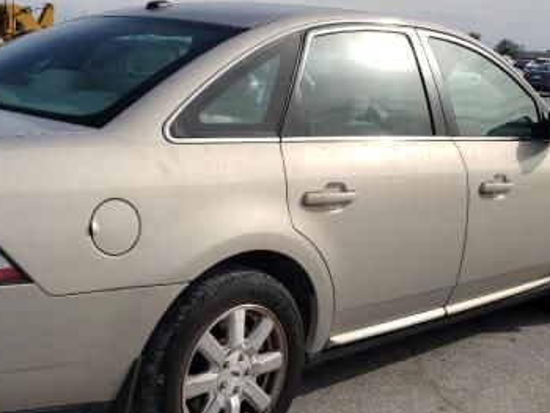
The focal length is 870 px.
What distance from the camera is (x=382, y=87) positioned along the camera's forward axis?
3.58 meters

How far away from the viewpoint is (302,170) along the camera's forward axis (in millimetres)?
3070

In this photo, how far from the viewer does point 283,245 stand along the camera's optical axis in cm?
297

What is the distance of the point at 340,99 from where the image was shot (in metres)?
3.37

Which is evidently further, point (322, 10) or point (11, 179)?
point (322, 10)

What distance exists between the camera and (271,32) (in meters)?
3.21

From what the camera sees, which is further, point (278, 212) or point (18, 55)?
point (18, 55)

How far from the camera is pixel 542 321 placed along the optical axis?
500 centimetres

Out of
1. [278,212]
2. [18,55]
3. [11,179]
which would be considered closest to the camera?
[11,179]

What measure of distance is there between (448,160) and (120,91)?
59.6 inches

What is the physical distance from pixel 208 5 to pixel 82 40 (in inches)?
22.4

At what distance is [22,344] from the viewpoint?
235 cm

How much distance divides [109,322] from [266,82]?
1101 millimetres

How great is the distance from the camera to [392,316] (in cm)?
362

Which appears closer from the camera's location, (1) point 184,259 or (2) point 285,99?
(1) point 184,259

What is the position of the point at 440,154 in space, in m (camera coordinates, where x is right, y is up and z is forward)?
(0.69, 0.22, 3.69)

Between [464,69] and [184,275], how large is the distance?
6.53 ft

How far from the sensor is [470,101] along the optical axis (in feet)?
13.2

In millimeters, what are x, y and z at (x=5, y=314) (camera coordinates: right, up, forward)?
(-729, -293, 2299)

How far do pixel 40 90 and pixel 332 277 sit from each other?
1.26 metres

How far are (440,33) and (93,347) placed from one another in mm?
2286

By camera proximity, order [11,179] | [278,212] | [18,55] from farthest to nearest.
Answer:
1. [18,55]
2. [278,212]
3. [11,179]

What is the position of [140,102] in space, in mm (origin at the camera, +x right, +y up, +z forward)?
(-430, 332, 2764)
